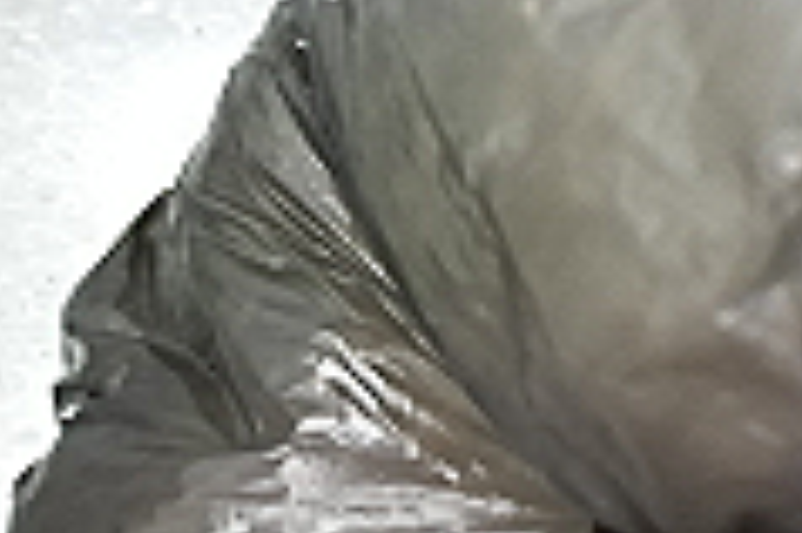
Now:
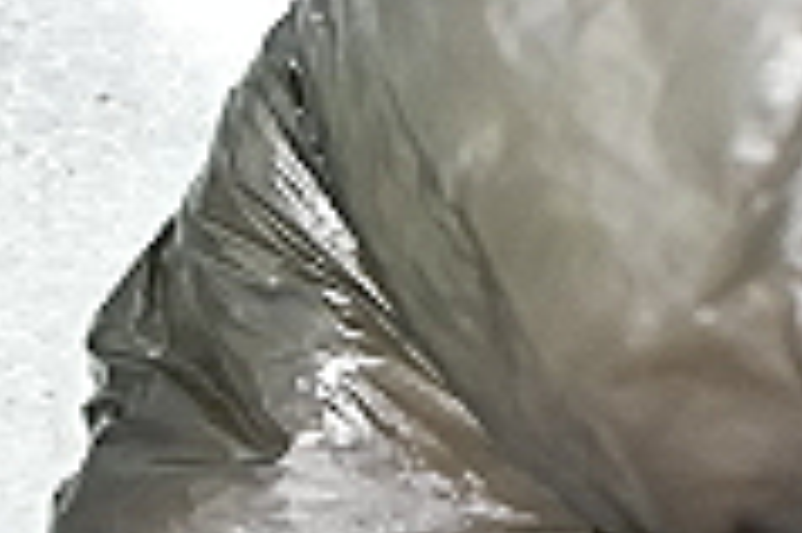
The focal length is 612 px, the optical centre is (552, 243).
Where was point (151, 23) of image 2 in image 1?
out of view
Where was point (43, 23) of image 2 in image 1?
out of view
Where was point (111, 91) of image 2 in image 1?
out of view
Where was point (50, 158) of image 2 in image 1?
out of view
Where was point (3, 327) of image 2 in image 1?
out of view
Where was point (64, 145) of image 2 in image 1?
out of view
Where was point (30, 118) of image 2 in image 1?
out of view
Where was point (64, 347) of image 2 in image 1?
out of view
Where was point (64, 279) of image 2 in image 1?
out of view
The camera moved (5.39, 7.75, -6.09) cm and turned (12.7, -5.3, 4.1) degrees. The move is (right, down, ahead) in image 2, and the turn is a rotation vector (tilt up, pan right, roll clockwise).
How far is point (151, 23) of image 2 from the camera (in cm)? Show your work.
Same point in image 1: out of view, so can't triangulate
Estimated depth ~ 62.3 cm
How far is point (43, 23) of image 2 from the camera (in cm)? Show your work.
Same point in image 1: out of view, so can't triangulate
Estimated depth ~ 59.5 cm
